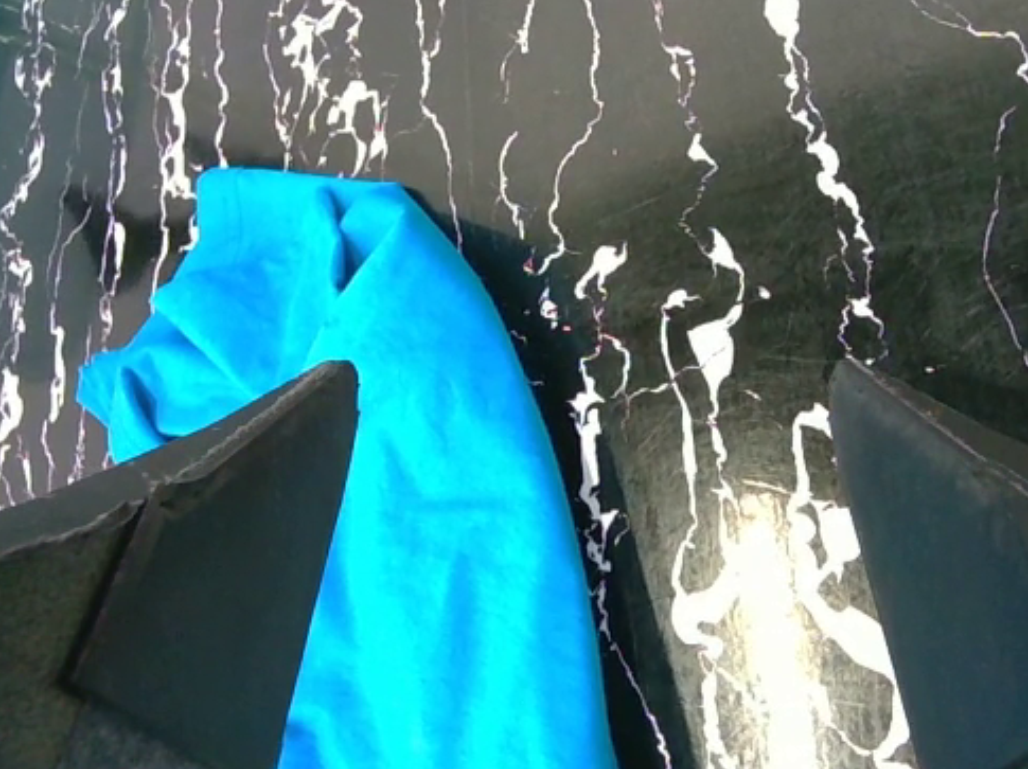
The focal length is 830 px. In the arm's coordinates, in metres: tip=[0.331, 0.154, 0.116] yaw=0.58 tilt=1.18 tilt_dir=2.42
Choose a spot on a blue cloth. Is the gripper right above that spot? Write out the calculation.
Blue cloth: at (452, 659)
Going straight down, the gripper lands at: (794, 414)
Offset right in the picture: about -0.095 m
Offset up in the picture: about -0.068 m
Picture right, in the arm's axes = (cos(yaw), sin(yaw)) = (cos(0.58), sin(0.58)) = (0.836, 0.548)
Picture up, in the arm's axes = (-sin(yaw), cos(yaw)) = (-0.548, 0.836)
Move = offset right * picture right + offset up * picture up = -0.095 * (0.836, 0.548) + (-0.068) * (-0.548, 0.836) = (-0.042, -0.109) m
New position = tip + move = (0.331, 0.154) + (-0.042, -0.109) = (0.289, 0.045) m
Length of the move = sqrt((-0.042)^2 + (-0.109)^2) = 0.117 m
Lined up (within 0.02 m)? 0.117 >= 0.02, so no
